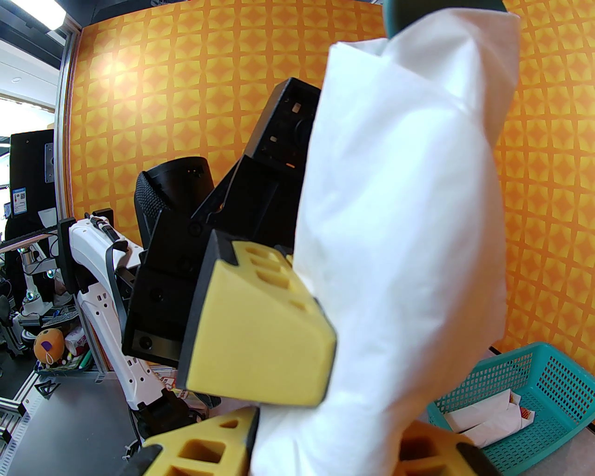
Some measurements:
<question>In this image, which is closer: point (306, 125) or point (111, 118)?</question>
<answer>point (306, 125)</answer>
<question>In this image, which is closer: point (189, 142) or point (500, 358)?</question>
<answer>point (500, 358)</answer>
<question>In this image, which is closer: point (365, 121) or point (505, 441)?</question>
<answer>point (365, 121)</answer>
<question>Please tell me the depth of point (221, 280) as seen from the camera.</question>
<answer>6.8 cm</answer>
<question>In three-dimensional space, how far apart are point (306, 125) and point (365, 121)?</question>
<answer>8.3 cm</answer>
